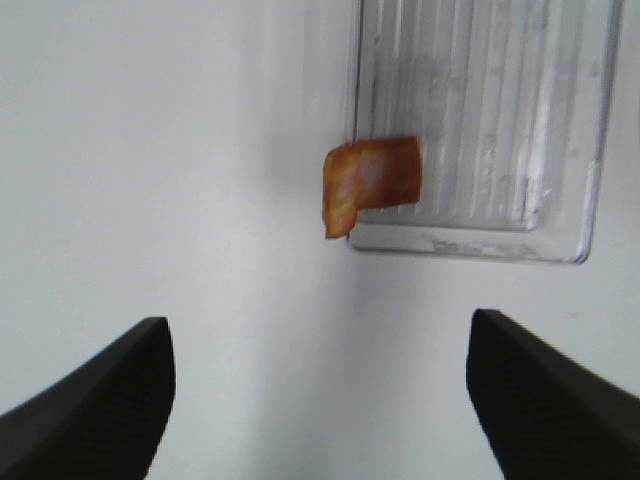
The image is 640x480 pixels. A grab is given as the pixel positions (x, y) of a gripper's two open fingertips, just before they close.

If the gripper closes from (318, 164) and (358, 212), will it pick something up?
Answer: No

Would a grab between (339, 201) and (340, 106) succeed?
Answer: No

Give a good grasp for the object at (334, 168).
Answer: [[298, 185], [379, 188]]

